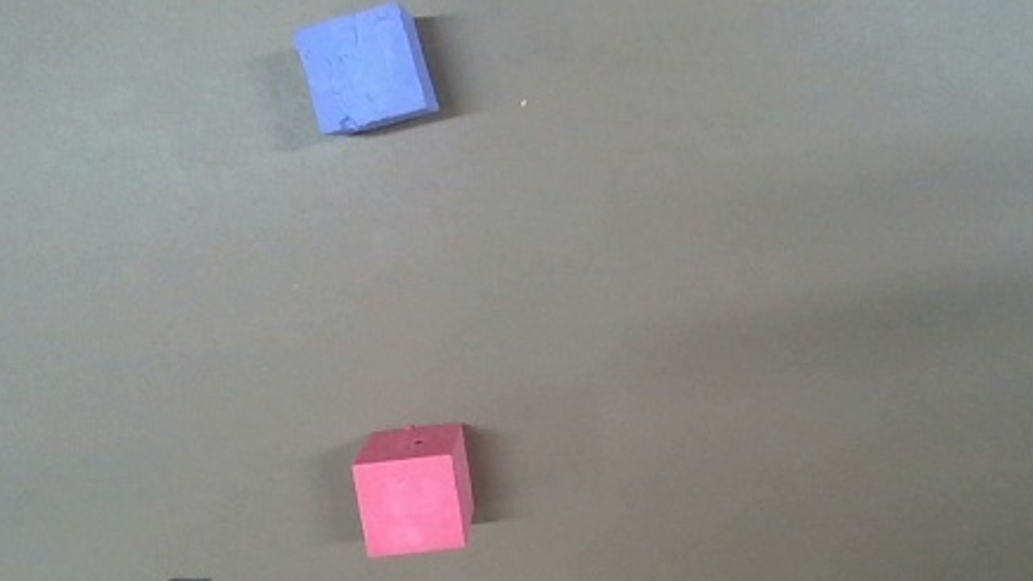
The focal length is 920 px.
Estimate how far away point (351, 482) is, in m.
0.604
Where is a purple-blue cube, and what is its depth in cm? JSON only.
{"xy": [366, 67], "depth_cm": 50.5}
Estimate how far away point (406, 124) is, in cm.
56.7
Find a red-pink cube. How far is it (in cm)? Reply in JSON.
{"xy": [408, 470], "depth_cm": 54.2}
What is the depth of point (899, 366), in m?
0.590
